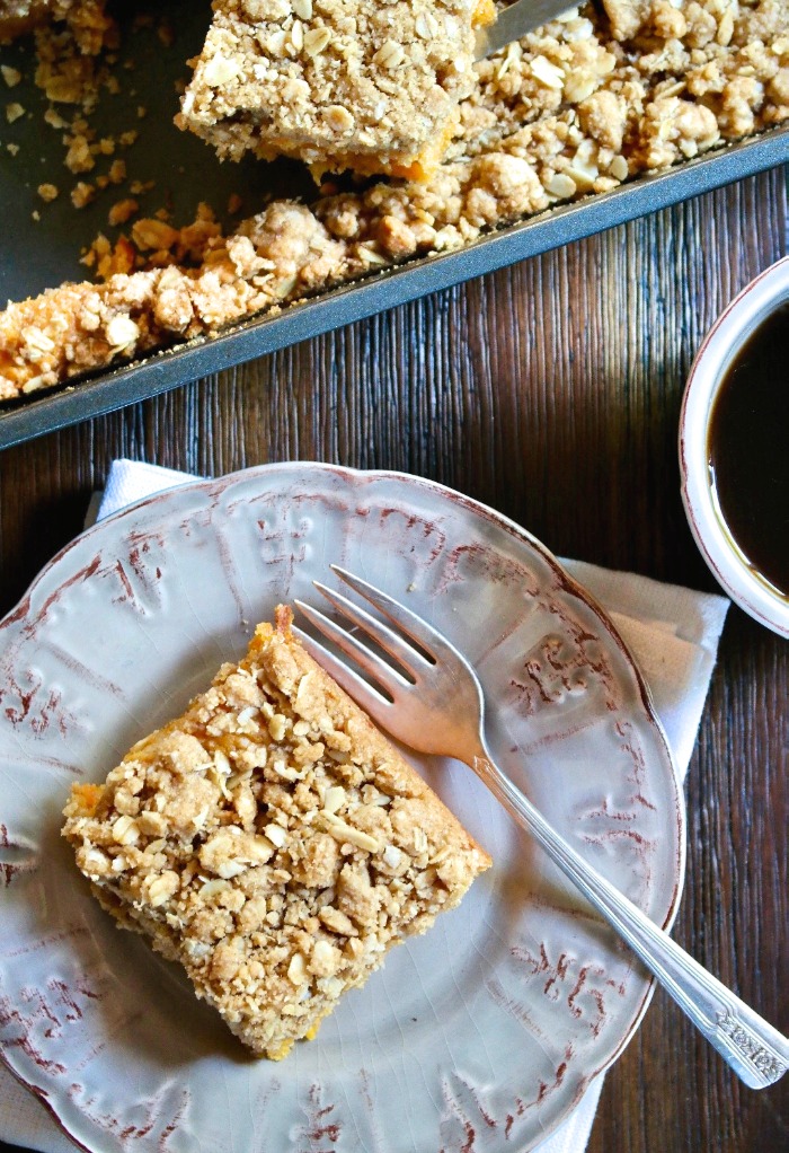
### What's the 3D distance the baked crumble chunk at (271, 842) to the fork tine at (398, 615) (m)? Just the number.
0.066

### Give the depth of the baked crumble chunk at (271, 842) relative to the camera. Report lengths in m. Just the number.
0.393

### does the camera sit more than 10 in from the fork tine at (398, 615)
yes

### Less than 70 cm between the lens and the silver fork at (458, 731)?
yes

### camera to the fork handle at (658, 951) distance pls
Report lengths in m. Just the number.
0.401

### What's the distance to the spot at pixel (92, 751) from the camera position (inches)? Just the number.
16.3

